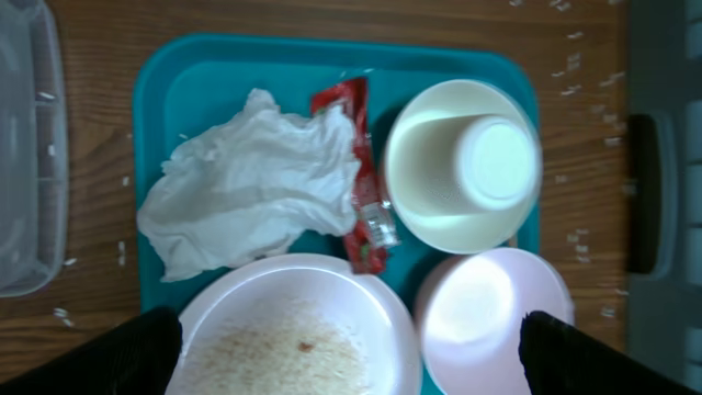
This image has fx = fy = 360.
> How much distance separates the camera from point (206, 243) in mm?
219
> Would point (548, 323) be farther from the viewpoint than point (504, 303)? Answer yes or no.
No
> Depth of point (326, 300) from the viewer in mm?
262
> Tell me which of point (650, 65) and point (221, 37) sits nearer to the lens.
point (221, 37)
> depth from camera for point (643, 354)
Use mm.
336
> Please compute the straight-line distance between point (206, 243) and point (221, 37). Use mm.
136
